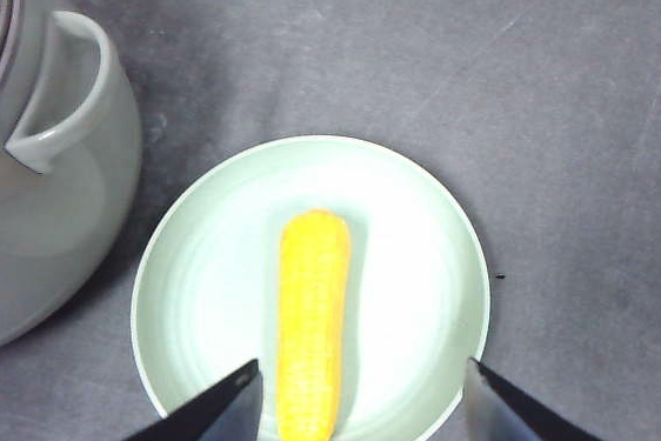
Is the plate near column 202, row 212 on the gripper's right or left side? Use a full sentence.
Horizontally, the plate near column 202, row 212 is offset from the gripper to the left.

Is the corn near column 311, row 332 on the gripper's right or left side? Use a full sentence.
To reach the corn near column 311, row 332, the hand has to go left.

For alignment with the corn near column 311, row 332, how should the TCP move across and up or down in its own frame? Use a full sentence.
To center the corn near column 311, row 332 on the tool axis, the gripper moves 2.7 centimetres to the left and 5.6 centimetres down.

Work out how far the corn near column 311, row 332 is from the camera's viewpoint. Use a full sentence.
The z-distance from the camera to the corn near column 311, row 332 is 27.3 centimetres.

